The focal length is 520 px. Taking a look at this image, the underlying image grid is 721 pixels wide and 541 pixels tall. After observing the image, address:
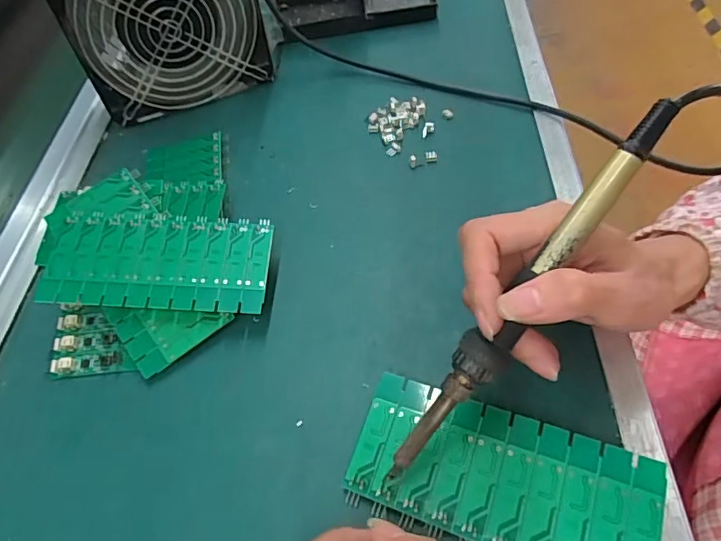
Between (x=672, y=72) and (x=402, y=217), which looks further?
(x=672, y=72)

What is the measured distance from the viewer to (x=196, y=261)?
0.323 metres

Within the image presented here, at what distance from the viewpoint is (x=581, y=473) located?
24.9 cm

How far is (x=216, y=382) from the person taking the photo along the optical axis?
0.305 metres

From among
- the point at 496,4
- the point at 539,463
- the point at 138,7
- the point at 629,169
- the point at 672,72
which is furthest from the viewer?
the point at 672,72

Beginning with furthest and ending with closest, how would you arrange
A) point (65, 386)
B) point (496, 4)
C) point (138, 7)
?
point (496, 4), point (138, 7), point (65, 386)

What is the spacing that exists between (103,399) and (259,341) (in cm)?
9.7

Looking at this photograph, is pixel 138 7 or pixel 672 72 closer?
pixel 138 7

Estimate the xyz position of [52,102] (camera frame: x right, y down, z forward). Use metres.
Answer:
(-0.408, -0.222, 0.666)

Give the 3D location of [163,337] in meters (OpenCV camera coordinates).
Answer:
(-0.120, 0.041, 0.312)

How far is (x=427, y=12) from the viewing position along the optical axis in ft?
1.648

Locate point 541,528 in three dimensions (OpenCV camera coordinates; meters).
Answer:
(0.081, 0.116, 0.241)

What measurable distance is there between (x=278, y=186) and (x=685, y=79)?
1.760 meters

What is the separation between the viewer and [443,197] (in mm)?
378

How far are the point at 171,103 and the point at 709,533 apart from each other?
0.511 meters

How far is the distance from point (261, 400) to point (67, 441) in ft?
0.370

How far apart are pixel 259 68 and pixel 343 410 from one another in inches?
12.64

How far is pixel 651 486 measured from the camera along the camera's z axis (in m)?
0.243

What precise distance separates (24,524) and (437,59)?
17.78 inches

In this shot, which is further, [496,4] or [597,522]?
[496,4]

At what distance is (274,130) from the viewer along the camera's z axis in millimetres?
444

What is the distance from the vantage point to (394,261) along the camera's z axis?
13.69 inches

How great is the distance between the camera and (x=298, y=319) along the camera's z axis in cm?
32.5
